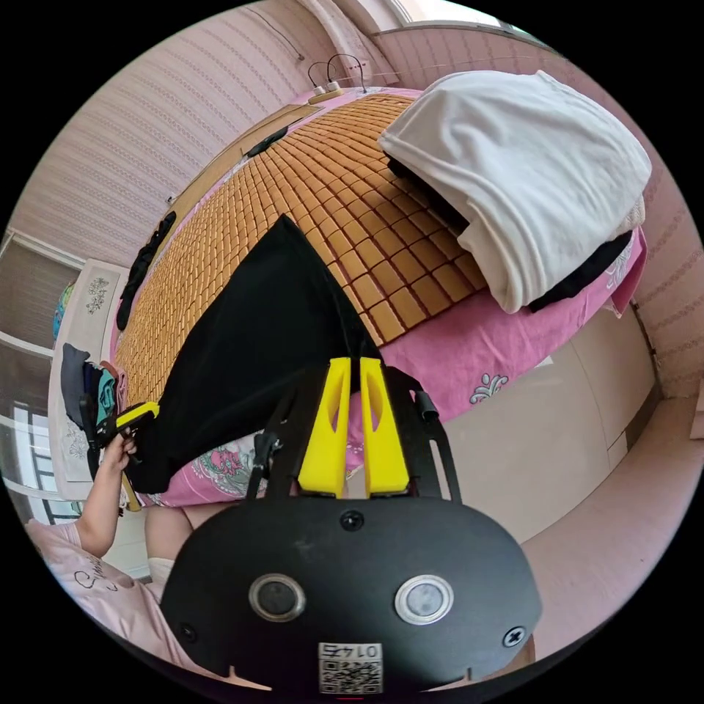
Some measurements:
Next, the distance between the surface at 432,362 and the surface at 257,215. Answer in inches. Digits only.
15.1
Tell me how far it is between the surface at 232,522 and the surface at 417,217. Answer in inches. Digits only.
10.3
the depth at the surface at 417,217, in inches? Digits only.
7.2
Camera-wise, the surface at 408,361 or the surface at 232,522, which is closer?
surface at 232,522
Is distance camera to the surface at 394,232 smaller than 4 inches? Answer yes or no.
No.
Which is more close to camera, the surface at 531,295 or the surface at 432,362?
surface at 531,295
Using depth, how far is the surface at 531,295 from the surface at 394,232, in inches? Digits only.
5.7
